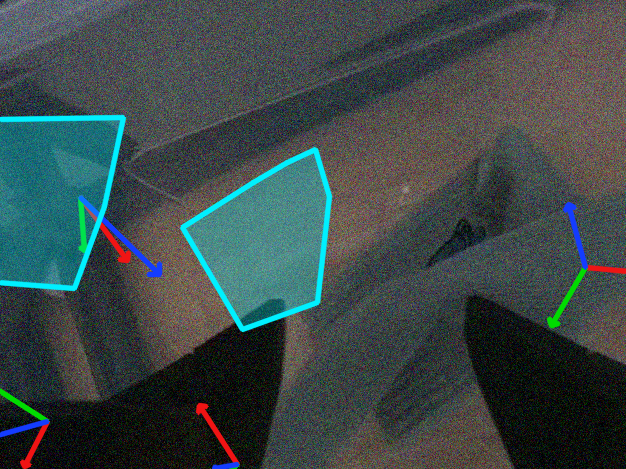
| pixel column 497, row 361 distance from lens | 3 inches |
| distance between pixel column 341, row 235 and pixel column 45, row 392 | 7 inches |
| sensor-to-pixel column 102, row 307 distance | 9 inches |
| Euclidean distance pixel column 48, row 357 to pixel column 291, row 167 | 7 inches |
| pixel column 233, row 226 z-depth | 9 inches |
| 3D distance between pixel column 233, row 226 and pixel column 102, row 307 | 3 inches |
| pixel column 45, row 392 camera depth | 9 inches |
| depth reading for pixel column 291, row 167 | 9 inches |
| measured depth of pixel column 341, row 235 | 8 inches |
